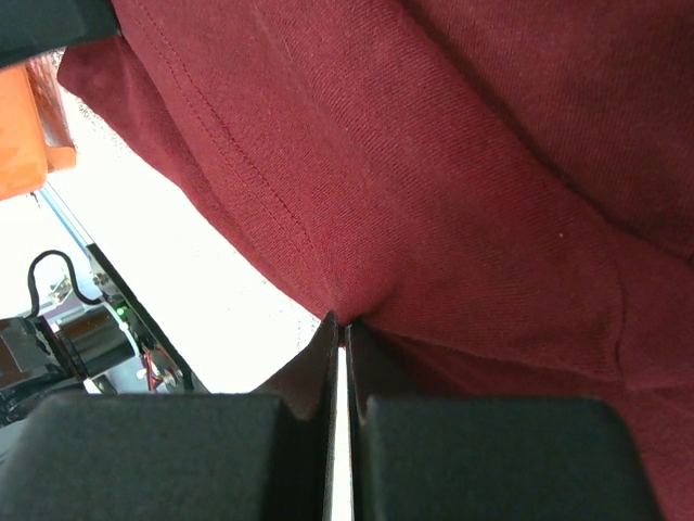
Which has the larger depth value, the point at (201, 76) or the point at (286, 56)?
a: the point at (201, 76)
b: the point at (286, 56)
a
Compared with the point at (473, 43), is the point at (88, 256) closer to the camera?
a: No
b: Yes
a
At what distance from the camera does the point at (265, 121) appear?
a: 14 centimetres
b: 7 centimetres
a
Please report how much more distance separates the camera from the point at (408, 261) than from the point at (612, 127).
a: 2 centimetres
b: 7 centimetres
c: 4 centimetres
c
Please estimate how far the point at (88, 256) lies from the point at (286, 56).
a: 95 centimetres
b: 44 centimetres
b
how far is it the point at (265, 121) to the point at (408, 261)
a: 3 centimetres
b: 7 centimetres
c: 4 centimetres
b
